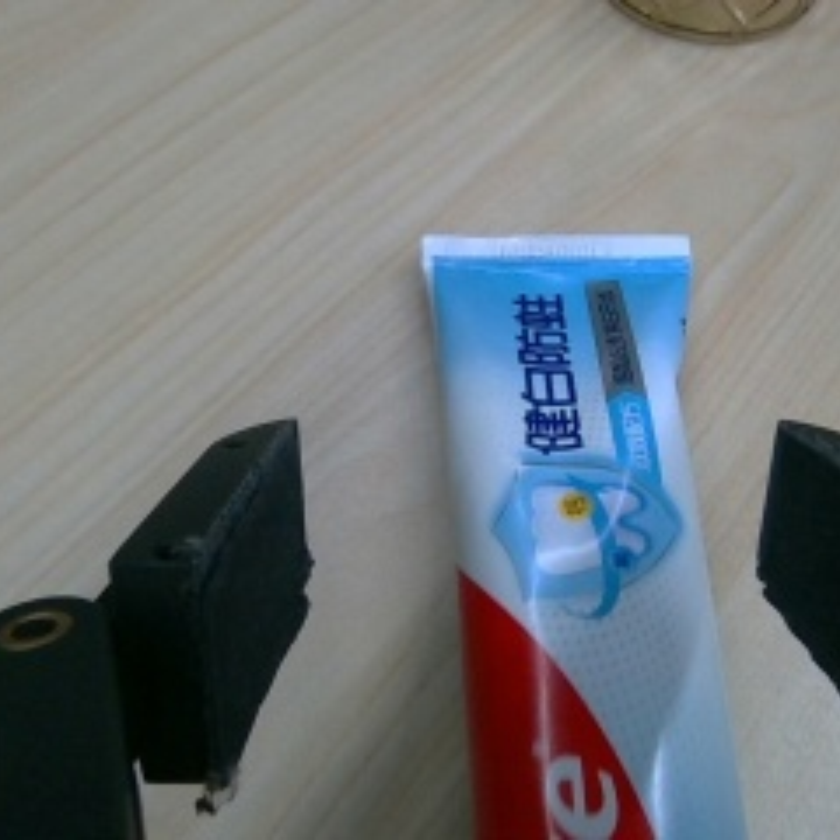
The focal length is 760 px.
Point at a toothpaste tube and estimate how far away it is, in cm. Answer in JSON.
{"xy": [600, 736], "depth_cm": 11.0}
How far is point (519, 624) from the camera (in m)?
0.12
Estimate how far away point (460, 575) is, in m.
0.13
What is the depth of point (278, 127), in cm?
19.4
